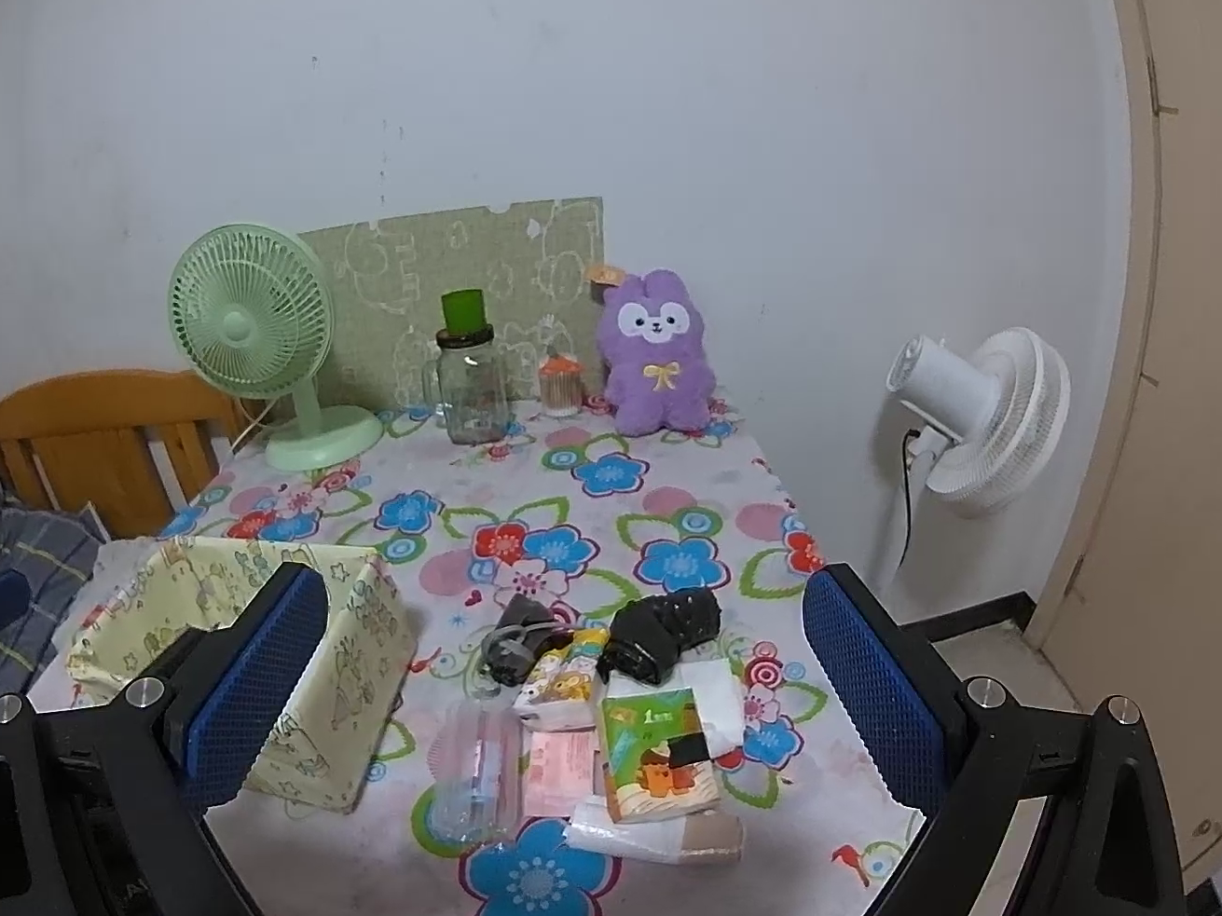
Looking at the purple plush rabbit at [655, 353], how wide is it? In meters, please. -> That'd be about 0.132m.
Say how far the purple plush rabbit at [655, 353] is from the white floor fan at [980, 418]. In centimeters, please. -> Close to 46.7cm.
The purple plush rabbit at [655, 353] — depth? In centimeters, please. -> About 69.1cm from the camera.
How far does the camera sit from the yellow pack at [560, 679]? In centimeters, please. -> Depth: 32.0cm.
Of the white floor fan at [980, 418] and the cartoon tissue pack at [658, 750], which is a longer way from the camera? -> The white floor fan lies farther out.
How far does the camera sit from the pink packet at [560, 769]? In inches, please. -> Estimated at 11.3in.
